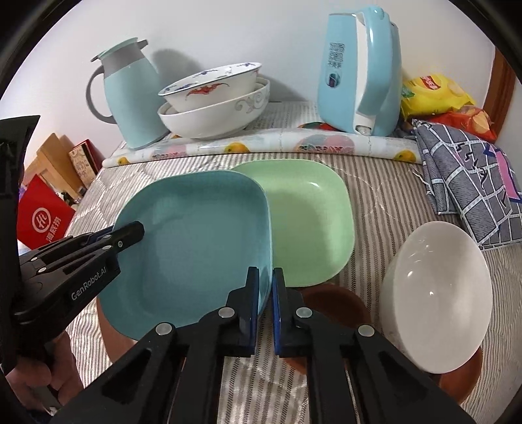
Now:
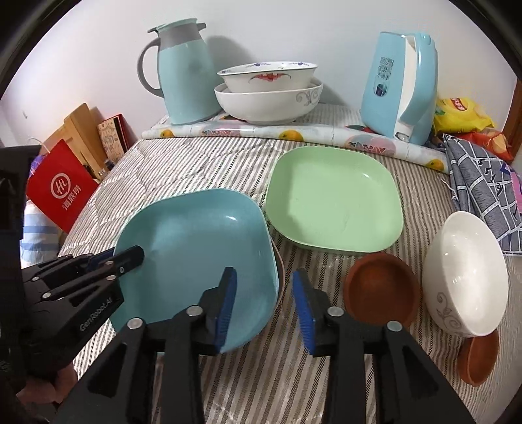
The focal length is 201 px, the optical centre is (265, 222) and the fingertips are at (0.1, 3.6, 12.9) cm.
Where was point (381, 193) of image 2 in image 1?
[331, 204]
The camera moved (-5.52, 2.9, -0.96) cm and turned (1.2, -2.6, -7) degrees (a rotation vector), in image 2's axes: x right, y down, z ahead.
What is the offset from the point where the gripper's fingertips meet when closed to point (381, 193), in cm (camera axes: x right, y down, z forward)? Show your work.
In image 1: (331, 204)
Lens distortion: too large to triangulate
Depth by eye ≈ 21.0 cm
Right of the camera ≈ 13.9 cm
Down from the camera ≈ -3.5 cm
Offset = (right, down, depth) - fingertips = (13.9, -3.5, 21.0) - (0.1, 3.6, 12.9) = (13.8, -7.1, 8.1) cm
Would the fingertips close on that exact spot? no
